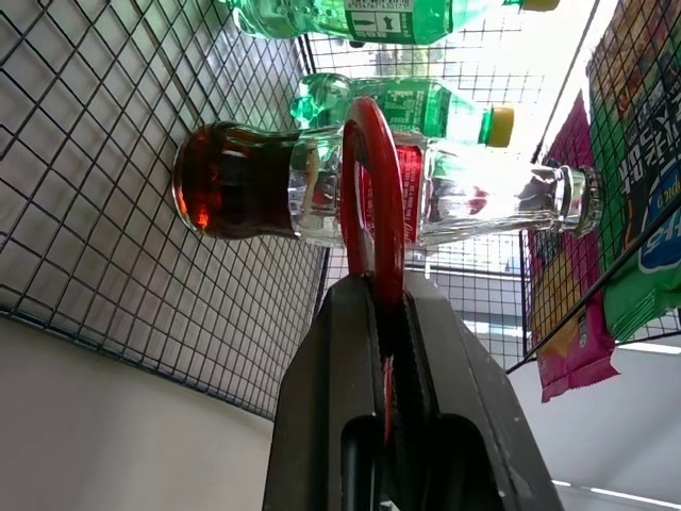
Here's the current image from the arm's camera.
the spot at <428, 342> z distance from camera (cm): 6.7
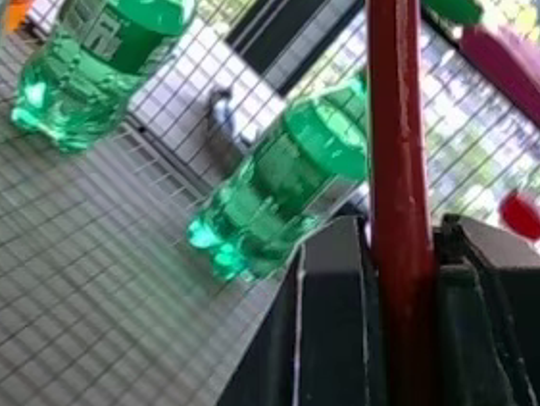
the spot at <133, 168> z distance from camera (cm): 46.5
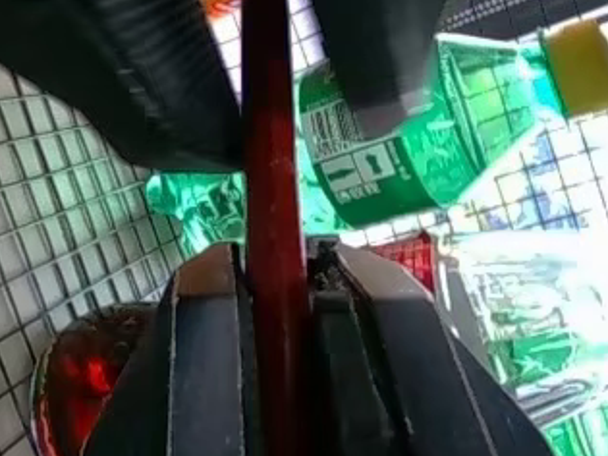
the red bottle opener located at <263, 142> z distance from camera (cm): 9.0
